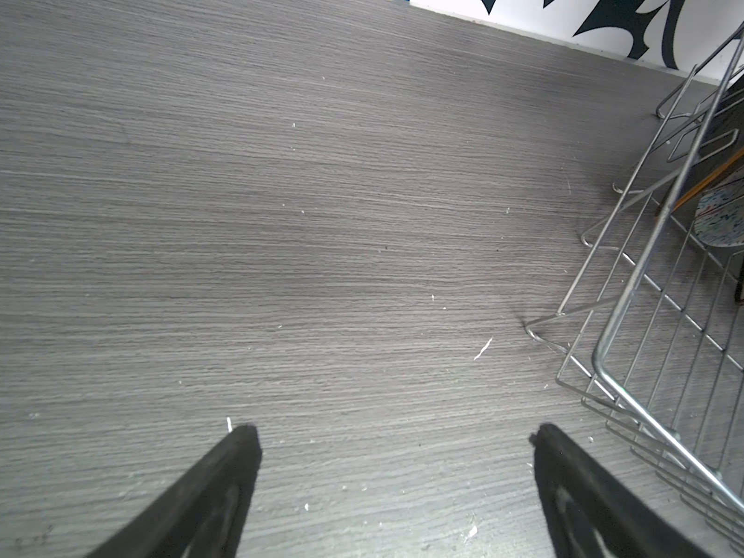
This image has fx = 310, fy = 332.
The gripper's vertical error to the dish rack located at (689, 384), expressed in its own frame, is 13.5 cm down.
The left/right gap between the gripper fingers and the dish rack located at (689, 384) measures 28.0 cm right.
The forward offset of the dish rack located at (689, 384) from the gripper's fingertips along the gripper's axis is 15.0 cm.
